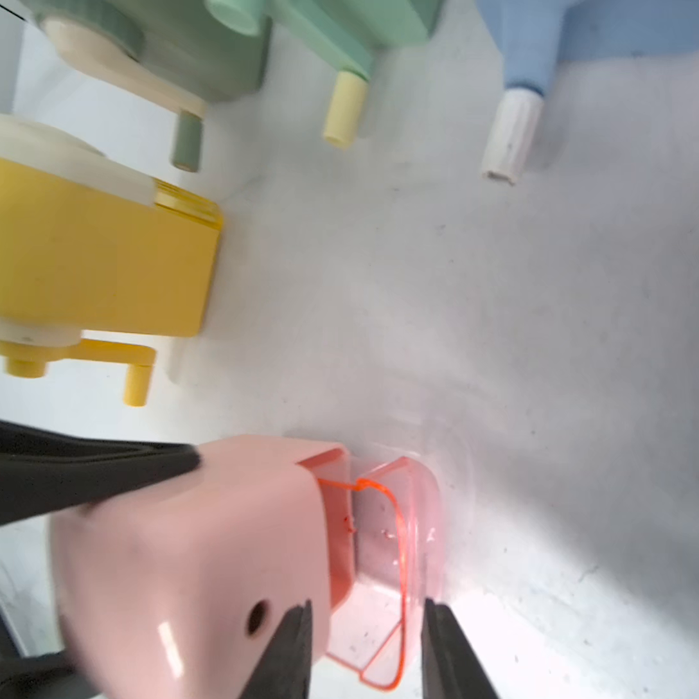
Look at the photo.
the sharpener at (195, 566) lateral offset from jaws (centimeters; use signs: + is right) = -4
